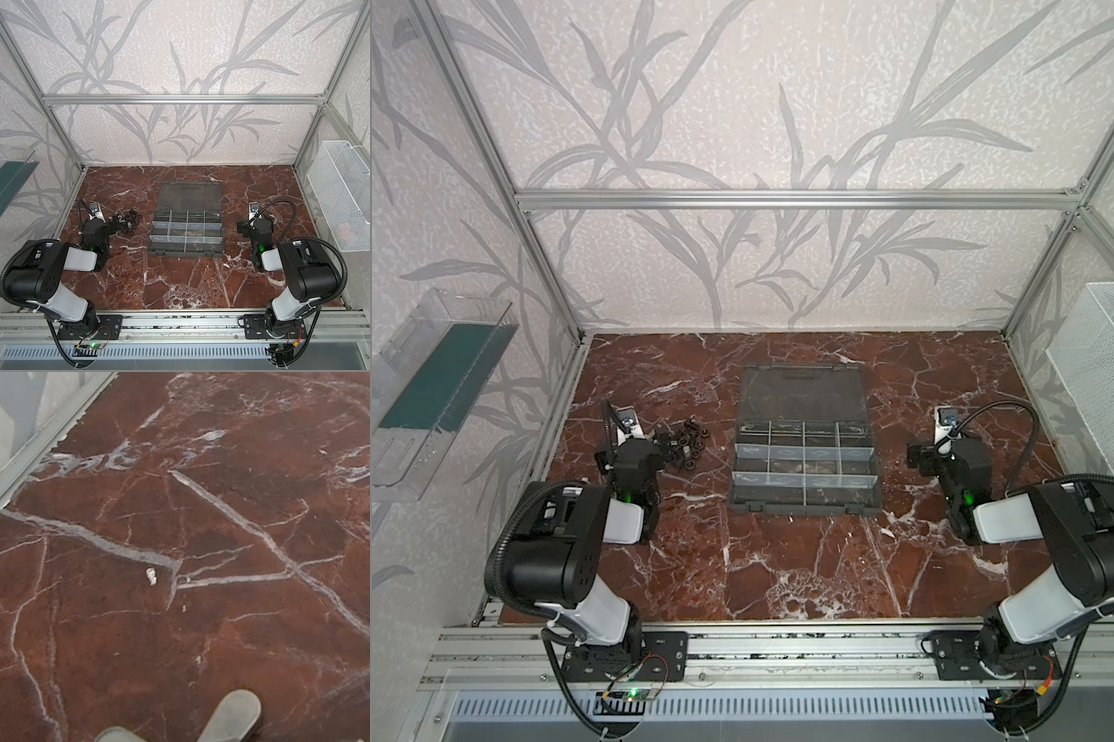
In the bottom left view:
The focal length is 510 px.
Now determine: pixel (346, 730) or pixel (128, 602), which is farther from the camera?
pixel (128, 602)

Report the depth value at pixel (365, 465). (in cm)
24.5

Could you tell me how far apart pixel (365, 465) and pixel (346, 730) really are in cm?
12.4

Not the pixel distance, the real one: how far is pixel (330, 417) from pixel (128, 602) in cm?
14.5

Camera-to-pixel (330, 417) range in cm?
27.3

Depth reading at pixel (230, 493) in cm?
25.4

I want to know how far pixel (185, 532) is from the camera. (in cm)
24.5

